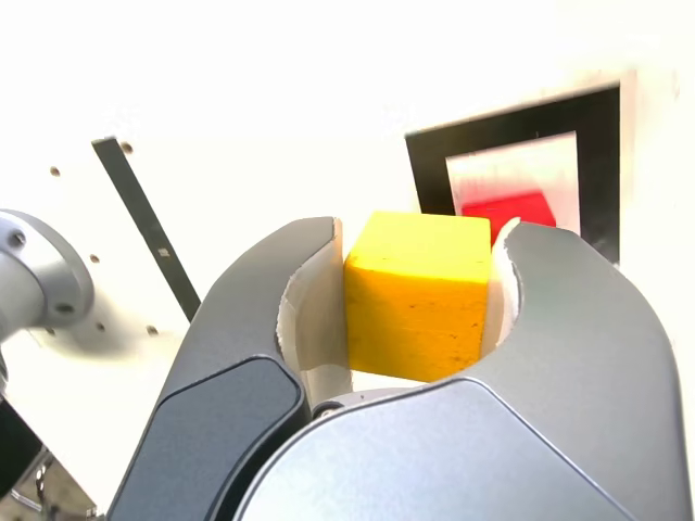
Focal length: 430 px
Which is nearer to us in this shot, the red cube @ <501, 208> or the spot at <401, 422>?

The nearer one is the spot at <401, 422>.

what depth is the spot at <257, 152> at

I'd say 24.2 cm.

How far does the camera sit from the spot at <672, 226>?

I'd say 21.0 cm.

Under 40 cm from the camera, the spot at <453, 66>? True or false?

True.

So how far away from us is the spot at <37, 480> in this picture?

213.3 cm from the camera.

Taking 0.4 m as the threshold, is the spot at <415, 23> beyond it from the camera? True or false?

False.

